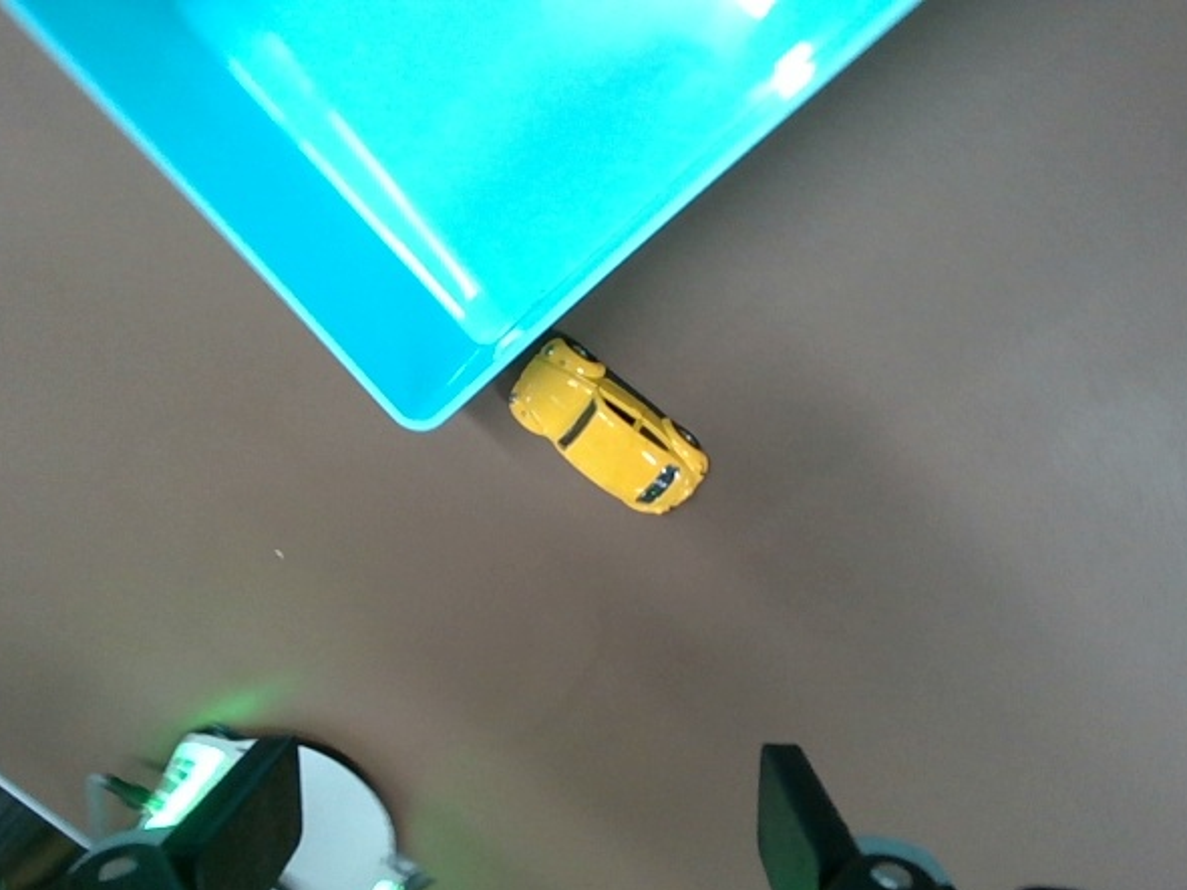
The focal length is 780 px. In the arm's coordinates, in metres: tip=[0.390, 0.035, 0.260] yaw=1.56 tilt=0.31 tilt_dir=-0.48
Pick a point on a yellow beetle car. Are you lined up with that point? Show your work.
Yellow beetle car: at (642, 458)
Where the gripper would land: (626, 448)
Error right in the picture ≈ 0.008 m
Error up in the picture ≈ -0.005 m
Picture right, in the arm's axes = (cos(yaw), sin(yaw)) = (cos(1.56), sin(1.56)) = (0.011, 1.000)
Picture up, in the arm's axes = (-sin(yaw), cos(yaw)) = (-1.000, 0.011)
Move = error right · picture right + error up · picture up = 0.008 · (0.011, 1.000) + (-0.005) · (-1.000, 0.011) = (0.005, 0.008) m
Goal = tip + move = (0.390, 0.035) + (0.005, 0.008) = (0.395, 0.043) m
Length of the move = √(0.005² + 0.008²) = 0.009 m
Lined up (within 0.02 m)? 0.009 < 0.02, so yes
